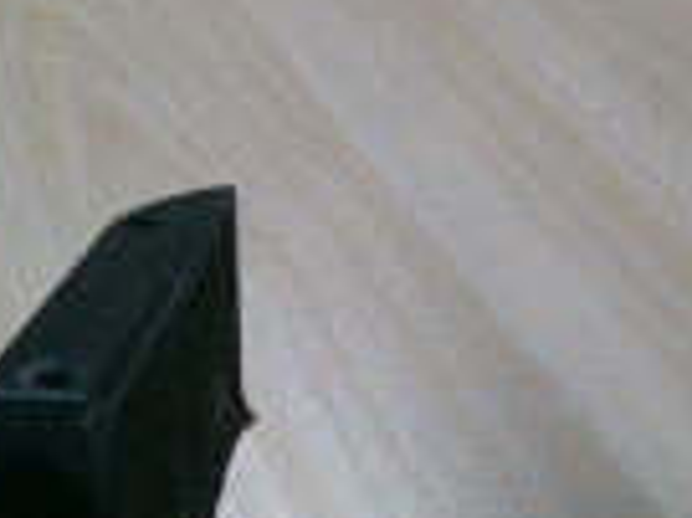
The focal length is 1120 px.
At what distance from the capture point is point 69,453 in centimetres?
7.1

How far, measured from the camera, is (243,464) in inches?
6.60

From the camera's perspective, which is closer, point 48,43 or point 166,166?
point 166,166

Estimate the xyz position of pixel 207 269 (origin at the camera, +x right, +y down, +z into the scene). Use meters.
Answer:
(-0.011, 0.001, 0.092)

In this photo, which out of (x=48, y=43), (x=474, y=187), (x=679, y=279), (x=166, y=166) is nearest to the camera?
(x=679, y=279)

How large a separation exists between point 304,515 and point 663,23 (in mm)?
95

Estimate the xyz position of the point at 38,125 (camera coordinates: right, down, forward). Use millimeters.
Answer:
(-61, -27, 225)

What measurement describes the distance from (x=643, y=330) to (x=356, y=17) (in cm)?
8.5

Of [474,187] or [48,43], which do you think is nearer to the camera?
[474,187]

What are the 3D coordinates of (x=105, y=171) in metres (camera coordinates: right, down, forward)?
(-0.044, -0.017, 0.211)

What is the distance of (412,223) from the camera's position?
177 millimetres

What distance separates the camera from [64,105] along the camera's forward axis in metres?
0.225

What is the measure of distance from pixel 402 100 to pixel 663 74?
0.146 feet

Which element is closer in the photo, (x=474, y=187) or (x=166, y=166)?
(x=474, y=187)

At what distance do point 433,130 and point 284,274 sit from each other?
3.4 centimetres

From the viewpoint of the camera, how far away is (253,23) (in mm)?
215

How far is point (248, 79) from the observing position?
0.208m

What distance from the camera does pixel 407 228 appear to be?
0.176 metres

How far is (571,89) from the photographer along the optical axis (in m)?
0.177

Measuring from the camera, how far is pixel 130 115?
0.707ft

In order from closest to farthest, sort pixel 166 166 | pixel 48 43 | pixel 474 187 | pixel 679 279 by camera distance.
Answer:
1. pixel 679 279
2. pixel 474 187
3. pixel 166 166
4. pixel 48 43

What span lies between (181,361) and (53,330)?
1.1 centimetres
